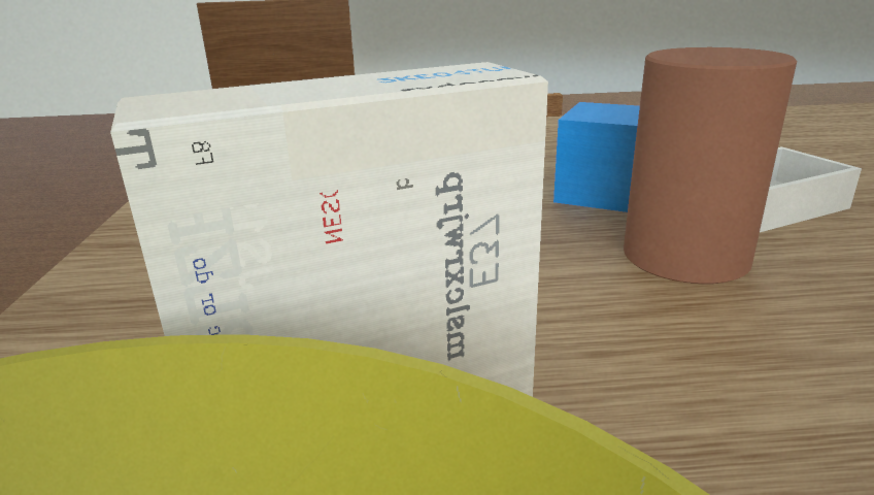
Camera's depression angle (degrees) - 25 degrees
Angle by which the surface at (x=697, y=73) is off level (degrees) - 89 degrees
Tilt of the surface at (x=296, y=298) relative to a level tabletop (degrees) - 90 degrees
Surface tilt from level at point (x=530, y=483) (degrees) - 78 degrees
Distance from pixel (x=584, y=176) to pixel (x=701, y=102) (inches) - 4 in
